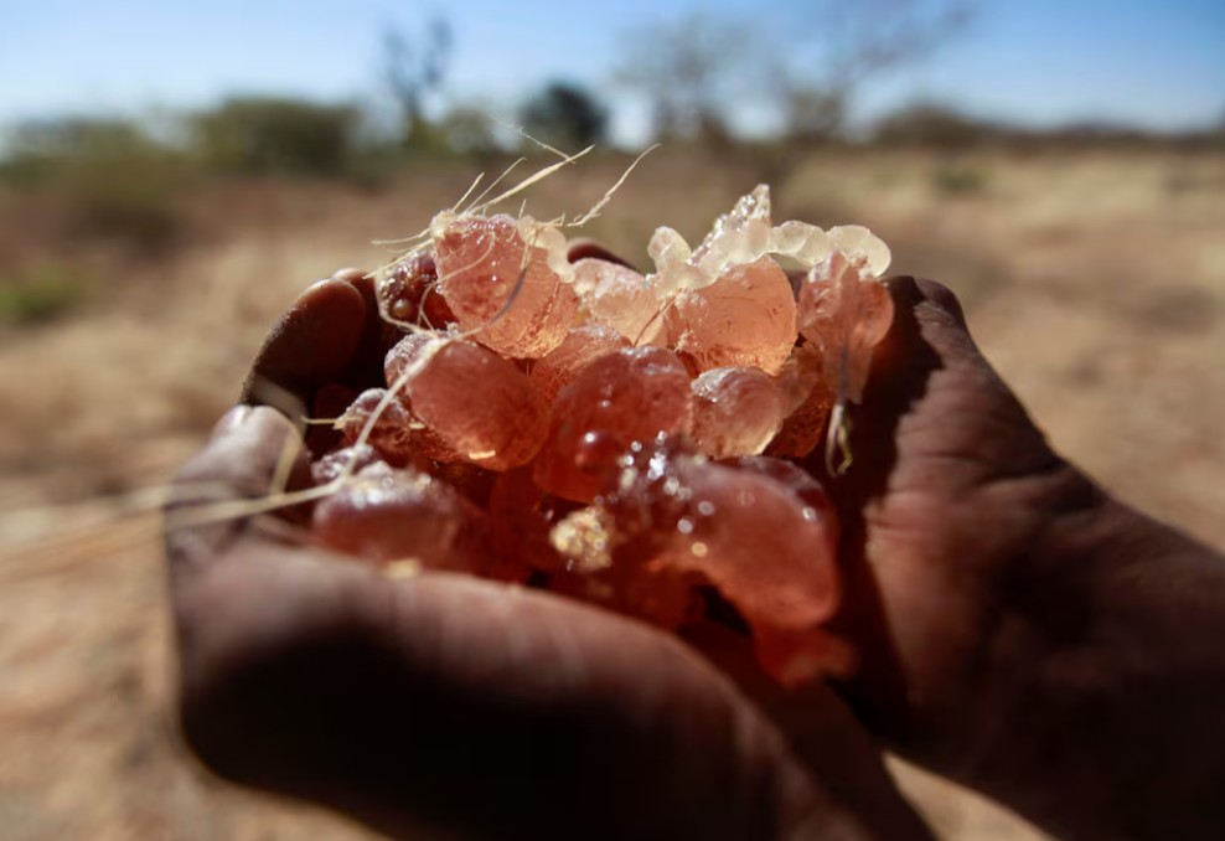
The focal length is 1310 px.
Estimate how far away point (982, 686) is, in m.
0.207
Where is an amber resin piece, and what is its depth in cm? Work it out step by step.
Location: (733, 546)
Opposite edges: (621, 476), (844, 650)
Span in the image = sqrt((844 - 621)^2 + (650 - 476)^2) = 283 px
Physical span ≈ 4.2 cm
Distance = focal length * physical span / span in the image = 1310 * 4.2 / 283 = 19.4 cm
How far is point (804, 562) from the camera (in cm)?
18.9
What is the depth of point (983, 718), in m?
0.207
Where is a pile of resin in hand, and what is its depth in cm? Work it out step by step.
Location: (620, 421)
Opposite edges: (322, 411), (838, 421)
Span in the image = sqrt((838 - 322)^2 + (421 - 411)^2) = 516 px
Physical span ≈ 8.5 cm
Distance = focal length * physical span / span in the image = 1310 * 8.5 / 516 = 21.6 cm
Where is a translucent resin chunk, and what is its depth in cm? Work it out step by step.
Location: (471, 400)
Opposite edges: (396, 345), (538, 448)
Span in the image = sqrt((538 - 396)^2 + (448 - 345)^2) = 175 px
Physical span ≈ 2.9 cm
Distance = focal length * physical span / span in the image = 1310 * 2.9 / 175 = 21.7 cm
